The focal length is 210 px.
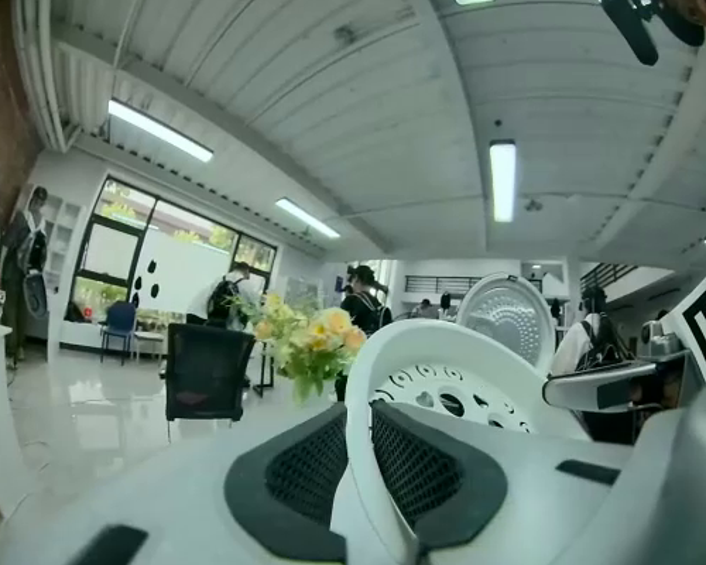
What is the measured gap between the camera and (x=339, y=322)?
27.0 centimetres

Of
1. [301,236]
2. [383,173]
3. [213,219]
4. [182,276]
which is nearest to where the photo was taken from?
[383,173]

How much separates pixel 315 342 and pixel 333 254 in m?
4.814

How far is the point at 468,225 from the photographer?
2970 mm

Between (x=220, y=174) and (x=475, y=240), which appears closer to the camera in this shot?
(x=220, y=174)

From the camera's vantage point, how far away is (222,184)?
2932 mm

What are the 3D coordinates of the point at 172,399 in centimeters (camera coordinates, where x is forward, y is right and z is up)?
(88.5, -101.3, -63.7)

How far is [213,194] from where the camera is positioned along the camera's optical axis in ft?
10.482

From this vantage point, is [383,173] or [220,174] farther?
[220,174]

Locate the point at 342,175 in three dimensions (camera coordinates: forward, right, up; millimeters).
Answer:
(2524, -132, 1331)

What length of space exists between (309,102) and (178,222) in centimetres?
301.8

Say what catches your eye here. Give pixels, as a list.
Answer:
- white ribbed ceiling (316, 89)

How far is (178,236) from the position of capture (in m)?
3.038

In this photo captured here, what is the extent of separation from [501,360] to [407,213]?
10.503 feet

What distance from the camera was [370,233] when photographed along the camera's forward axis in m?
3.797

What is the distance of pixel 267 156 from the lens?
81.72 inches

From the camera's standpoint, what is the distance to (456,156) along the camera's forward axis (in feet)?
6.053

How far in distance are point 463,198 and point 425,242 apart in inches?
58.82
